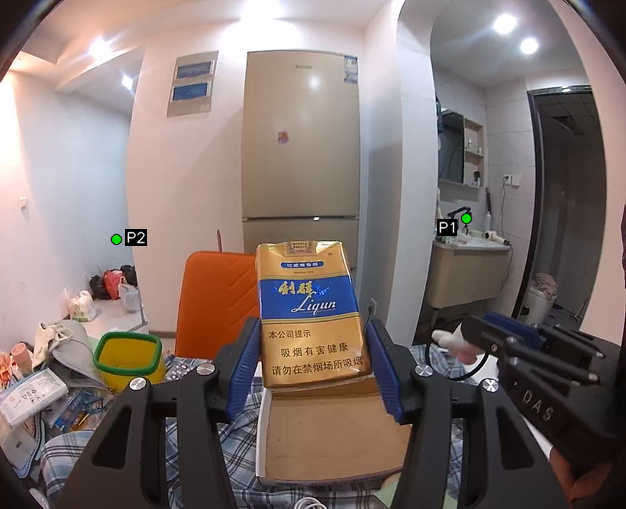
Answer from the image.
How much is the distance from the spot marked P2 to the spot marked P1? roughly 393 centimetres
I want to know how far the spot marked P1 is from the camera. roughly 167 centimetres
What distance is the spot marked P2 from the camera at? roughly 239 centimetres
